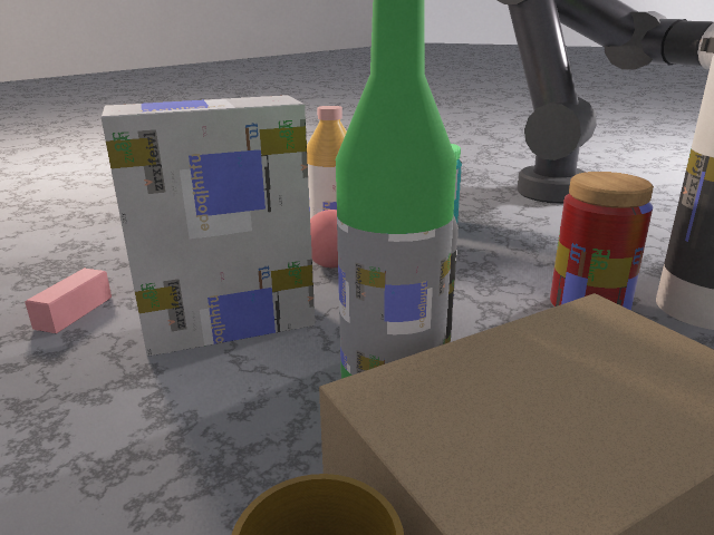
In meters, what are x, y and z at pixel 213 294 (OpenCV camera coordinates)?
(-0.124, 0.024, 0.489)

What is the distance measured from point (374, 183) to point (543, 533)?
196 millimetres

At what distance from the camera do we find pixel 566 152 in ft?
2.731

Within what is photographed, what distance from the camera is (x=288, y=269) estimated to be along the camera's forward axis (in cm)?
50.4

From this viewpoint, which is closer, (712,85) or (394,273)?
(394,273)

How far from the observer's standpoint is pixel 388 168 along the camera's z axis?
1.059 ft

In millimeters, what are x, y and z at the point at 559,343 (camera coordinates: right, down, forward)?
(126, 48, 354)

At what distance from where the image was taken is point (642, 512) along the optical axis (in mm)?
235

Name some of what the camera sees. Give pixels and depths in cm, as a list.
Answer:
- jar (601,237): 49.5 cm
- box (214,216): 46.3 cm
- block (68,300): 53.6 cm

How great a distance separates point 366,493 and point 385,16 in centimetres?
24.5

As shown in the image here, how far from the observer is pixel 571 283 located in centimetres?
52.7

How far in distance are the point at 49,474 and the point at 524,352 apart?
0.313 metres

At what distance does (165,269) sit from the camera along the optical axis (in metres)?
0.466

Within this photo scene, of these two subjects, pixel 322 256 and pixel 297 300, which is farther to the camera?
pixel 322 256

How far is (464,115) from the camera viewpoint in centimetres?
159.6

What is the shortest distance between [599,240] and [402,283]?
9.36 inches

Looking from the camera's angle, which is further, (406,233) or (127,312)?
(127,312)

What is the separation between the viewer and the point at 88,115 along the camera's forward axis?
1.663 meters
